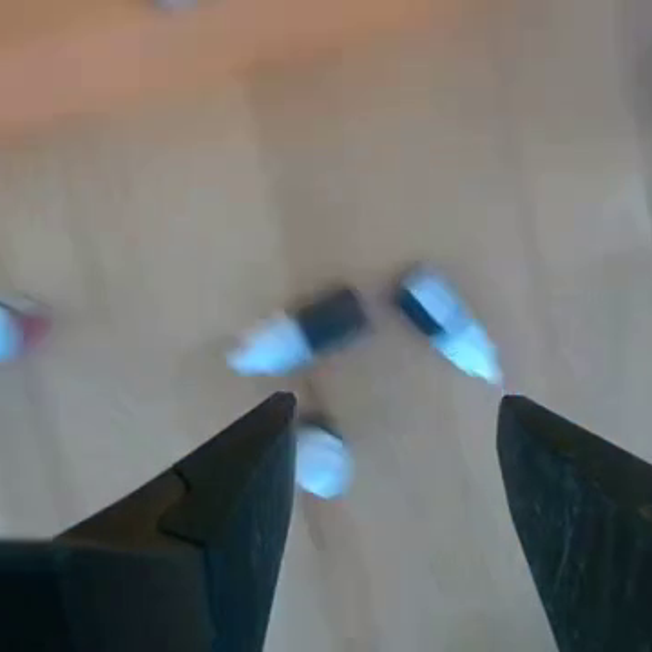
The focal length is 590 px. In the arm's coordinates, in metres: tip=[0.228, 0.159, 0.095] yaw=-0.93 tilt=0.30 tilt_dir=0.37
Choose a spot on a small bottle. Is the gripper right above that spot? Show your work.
Small bottle: at (308, 332)
Spot straight below the gripper: (347, 356)
Error right in the picture ≈ -0.014 m
Error up in the picture ≈ 0.011 m
Picture right, in the arm's axes = (cos(yaw), sin(yaw)) = (cos(-0.93), sin(-0.93)) = (0.598, -0.802)
Picture up, in the arm's axes = (-sin(yaw), cos(yaw)) = (0.802, 0.598)
Move = error right * picture right + error up * picture up = -0.014 * (0.598, -0.802) + 0.011 * (0.802, 0.598) = (0.000, 0.018) m
Goal = tip + move = (0.228, 0.159) + (0.000, 0.018) = (0.228, 0.177) m
Distance to move = sqrt(0.000^2 + 0.018^2) = 0.018 m
Lined up (within 0.02 m)? 0.018 < 0.02, so yes
